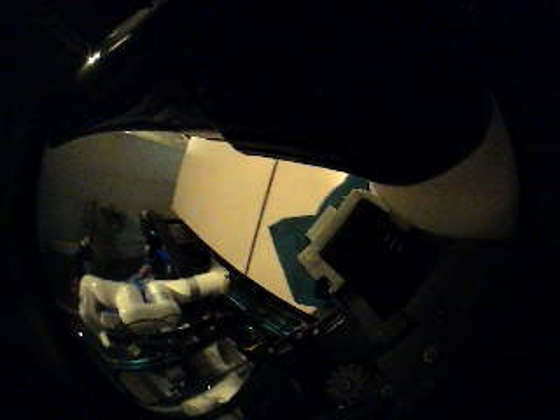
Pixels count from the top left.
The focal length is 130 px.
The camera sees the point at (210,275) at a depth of 0.490 m.
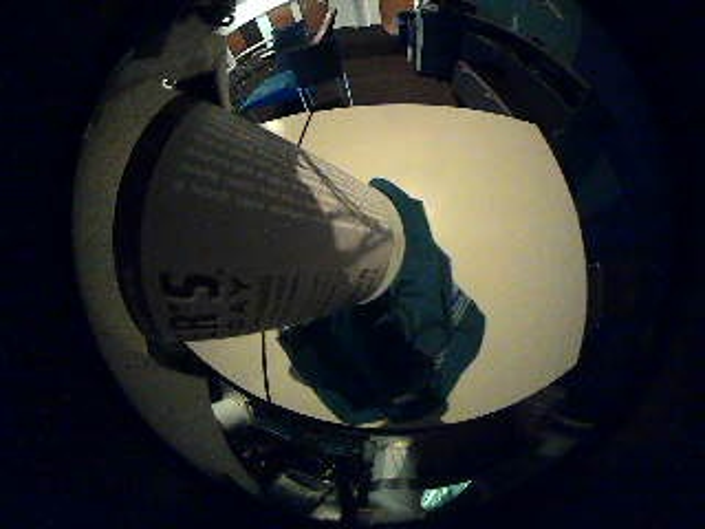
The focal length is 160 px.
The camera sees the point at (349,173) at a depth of 0.383 m.
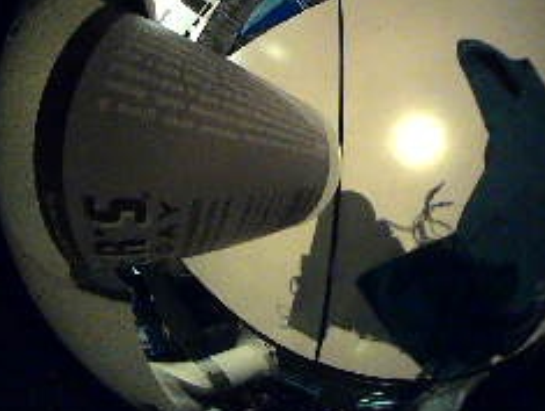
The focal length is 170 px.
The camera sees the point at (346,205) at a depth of 0.239 m.
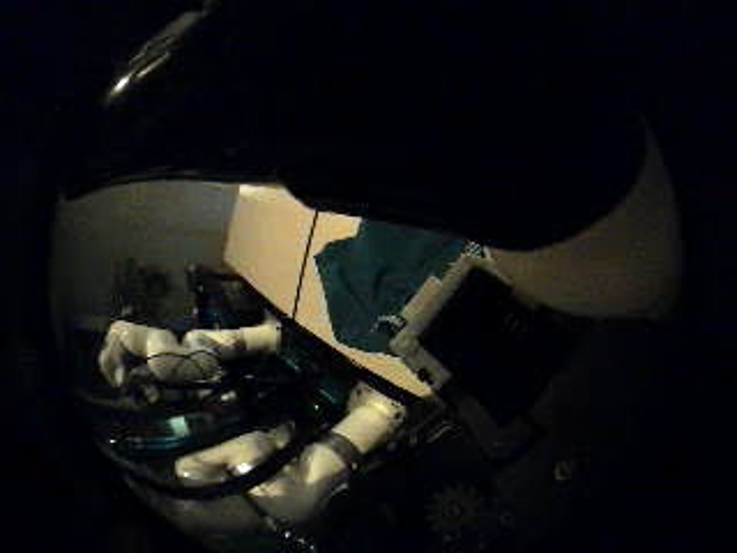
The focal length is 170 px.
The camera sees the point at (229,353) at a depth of 0.418 m.
